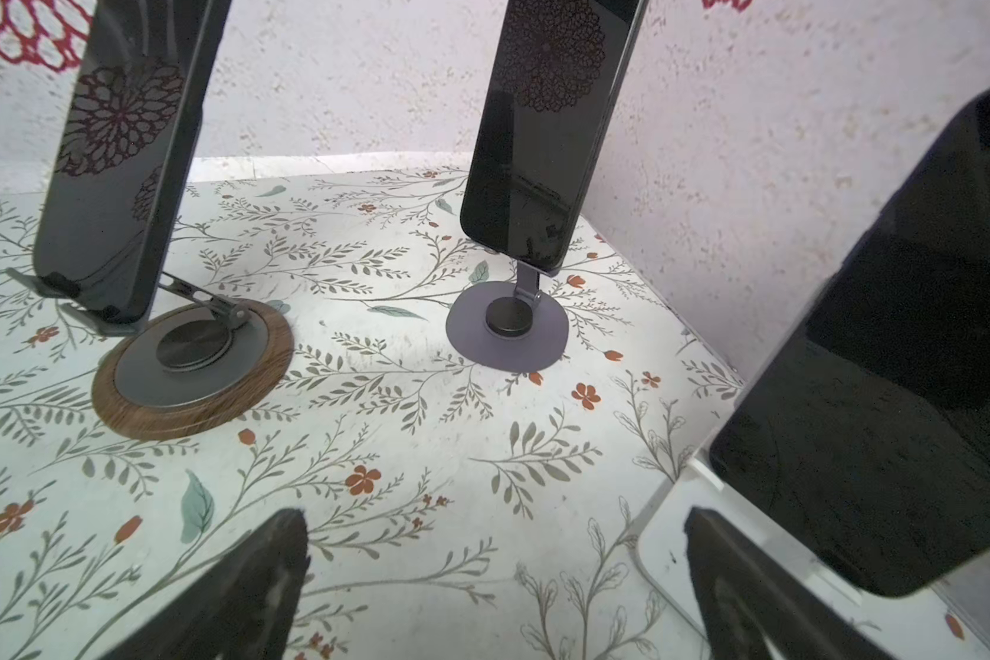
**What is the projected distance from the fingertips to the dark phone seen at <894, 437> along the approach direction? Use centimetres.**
2.9 centimetres

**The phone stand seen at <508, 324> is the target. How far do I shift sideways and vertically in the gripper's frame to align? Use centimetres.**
0.9 centimetres to the right, then 4.1 centimetres down

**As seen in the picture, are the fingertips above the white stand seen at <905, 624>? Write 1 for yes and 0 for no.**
1

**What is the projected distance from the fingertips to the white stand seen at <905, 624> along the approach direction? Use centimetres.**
2.7 centimetres

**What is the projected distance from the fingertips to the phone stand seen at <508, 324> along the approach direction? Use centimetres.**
16.8 centimetres

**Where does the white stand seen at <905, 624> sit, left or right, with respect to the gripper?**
right

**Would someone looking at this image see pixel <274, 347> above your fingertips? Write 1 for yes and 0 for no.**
1

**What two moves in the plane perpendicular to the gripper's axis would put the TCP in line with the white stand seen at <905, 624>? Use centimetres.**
17.0 centimetres to the right, then 9.7 centimetres down

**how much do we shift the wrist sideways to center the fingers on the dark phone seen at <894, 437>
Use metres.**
0.124 metres to the right

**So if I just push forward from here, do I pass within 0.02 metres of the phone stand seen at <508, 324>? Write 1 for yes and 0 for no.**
0

